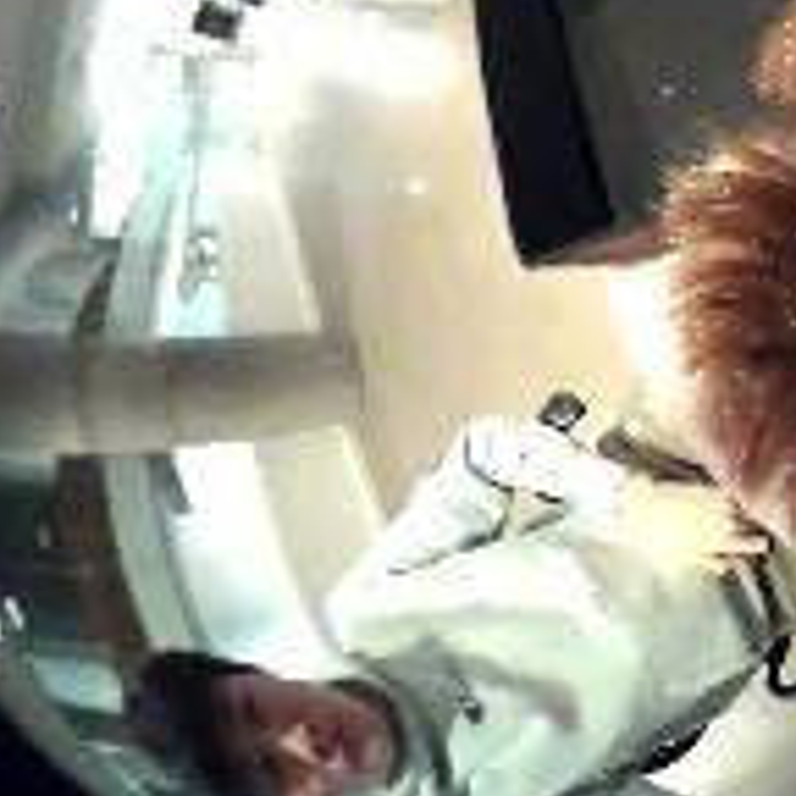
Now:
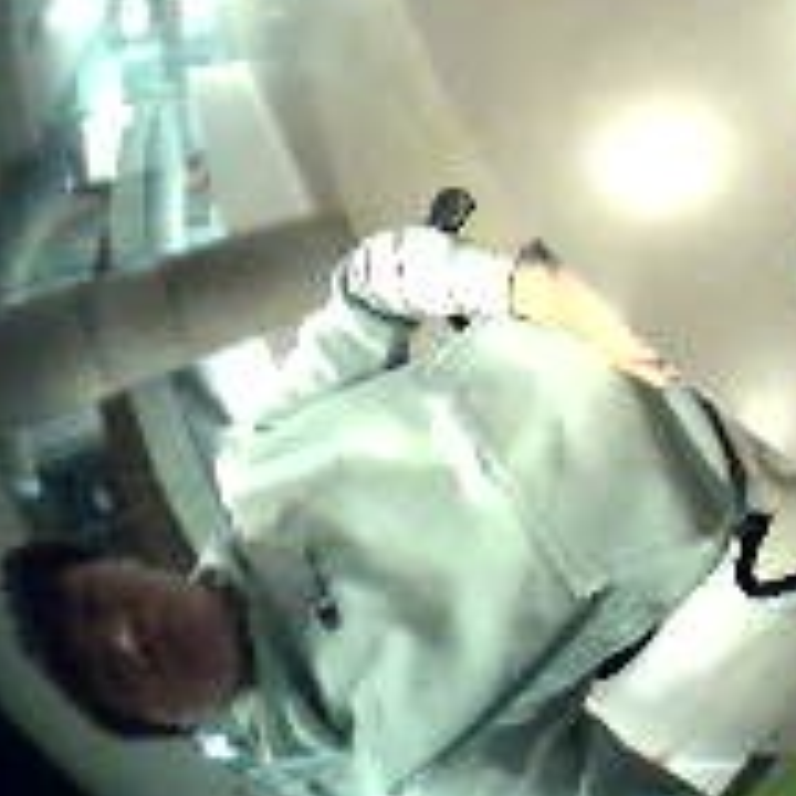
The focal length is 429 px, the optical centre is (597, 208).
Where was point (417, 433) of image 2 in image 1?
[546, 585]
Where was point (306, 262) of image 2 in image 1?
[310, 380]
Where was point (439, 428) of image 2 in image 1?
[565, 582]
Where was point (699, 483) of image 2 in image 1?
[748, 620]
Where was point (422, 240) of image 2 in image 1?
[545, 437]
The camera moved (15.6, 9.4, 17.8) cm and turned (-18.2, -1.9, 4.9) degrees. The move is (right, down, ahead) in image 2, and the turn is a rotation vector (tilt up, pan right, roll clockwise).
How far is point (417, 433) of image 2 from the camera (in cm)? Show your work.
Match in image 1: (546, 585)
Lens distortion: too large to triangulate
Estimated depth ≈ 33.3 cm
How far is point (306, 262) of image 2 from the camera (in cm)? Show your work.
Match in image 1: (310, 380)
Lens distortion: too large to triangulate
Estimated depth ≈ 225.0 cm
